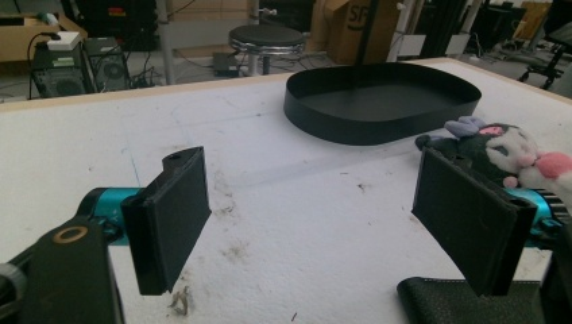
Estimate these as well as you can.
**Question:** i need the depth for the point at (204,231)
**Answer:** 20.6 centimeters.

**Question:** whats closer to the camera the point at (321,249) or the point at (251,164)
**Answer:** The point at (321,249).

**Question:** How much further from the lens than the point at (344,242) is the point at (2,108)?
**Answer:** 10.3 centimeters.

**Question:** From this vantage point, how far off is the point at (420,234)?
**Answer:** 22.2 centimeters.

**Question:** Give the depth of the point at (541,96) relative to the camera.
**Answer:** 51.6 centimeters.

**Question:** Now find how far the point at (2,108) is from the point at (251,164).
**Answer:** 28.1 centimeters.

